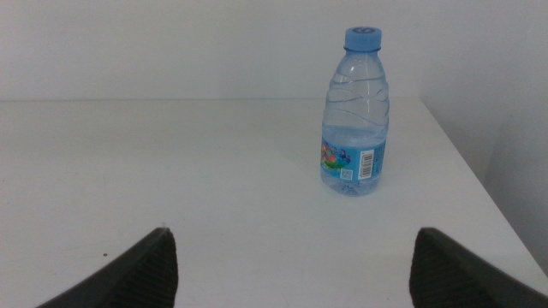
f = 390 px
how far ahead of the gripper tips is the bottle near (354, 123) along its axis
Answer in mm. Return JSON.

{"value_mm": 249}

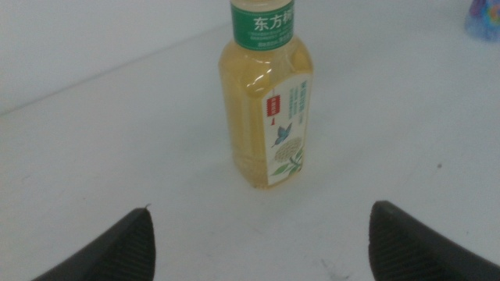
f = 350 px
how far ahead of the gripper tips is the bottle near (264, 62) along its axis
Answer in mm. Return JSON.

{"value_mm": 138}

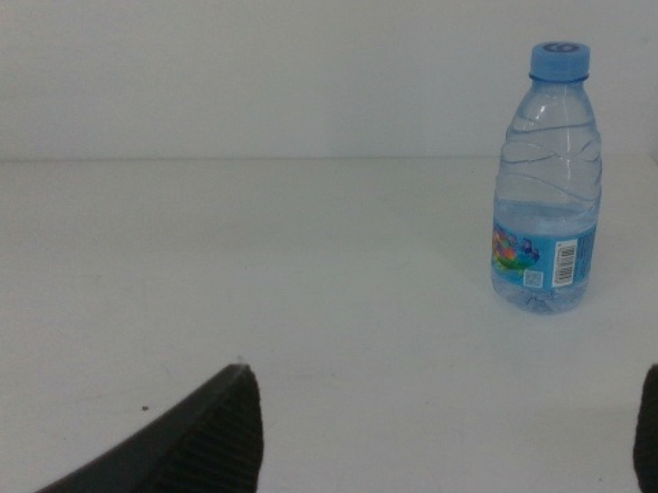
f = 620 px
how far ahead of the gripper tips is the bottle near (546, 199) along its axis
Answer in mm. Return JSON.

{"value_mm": 247}

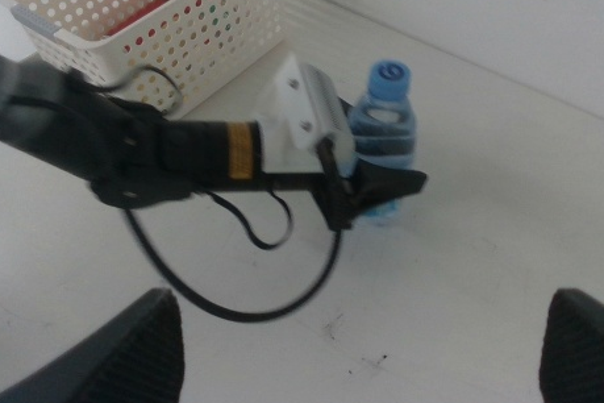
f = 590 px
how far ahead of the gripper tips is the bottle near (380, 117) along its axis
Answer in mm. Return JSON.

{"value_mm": 336}

